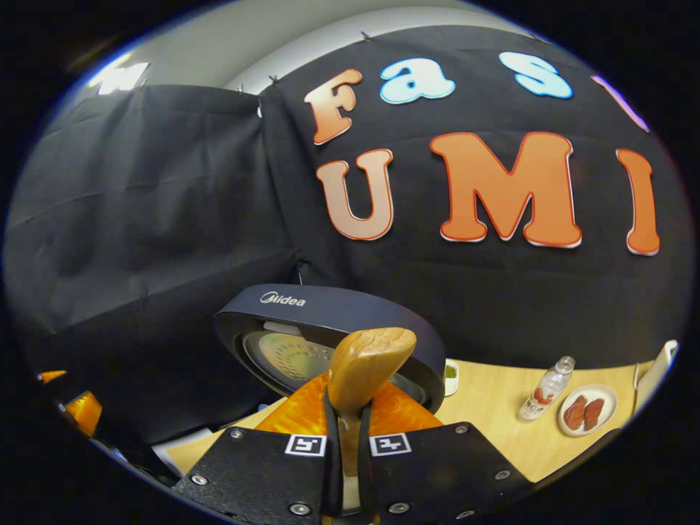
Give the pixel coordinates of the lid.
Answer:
[329, 332]

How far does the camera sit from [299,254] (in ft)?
3.101

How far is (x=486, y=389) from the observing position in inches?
16.70

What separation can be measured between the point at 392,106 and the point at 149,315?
1.117 metres

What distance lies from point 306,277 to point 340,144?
0.600 metres

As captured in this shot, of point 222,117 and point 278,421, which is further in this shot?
point 222,117

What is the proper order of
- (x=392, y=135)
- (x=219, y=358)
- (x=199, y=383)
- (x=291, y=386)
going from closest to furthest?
1. (x=291, y=386)
2. (x=392, y=135)
3. (x=199, y=383)
4. (x=219, y=358)

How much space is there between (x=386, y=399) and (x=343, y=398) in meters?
0.026

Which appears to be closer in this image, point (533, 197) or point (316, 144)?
point (533, 197)

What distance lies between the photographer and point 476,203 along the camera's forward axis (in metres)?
0.480

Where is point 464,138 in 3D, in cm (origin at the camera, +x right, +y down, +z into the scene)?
(27.8, -34.0, 43.6)

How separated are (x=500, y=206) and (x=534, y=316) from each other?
330mm

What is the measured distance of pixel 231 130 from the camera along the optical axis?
2.476 feet

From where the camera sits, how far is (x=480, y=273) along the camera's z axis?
1.723ft

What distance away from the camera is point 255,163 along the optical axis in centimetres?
86.5

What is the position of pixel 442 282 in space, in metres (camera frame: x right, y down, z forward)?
(0.250, 0.061, 0.596)

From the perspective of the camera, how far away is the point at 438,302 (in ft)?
2.029

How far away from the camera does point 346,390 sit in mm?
90
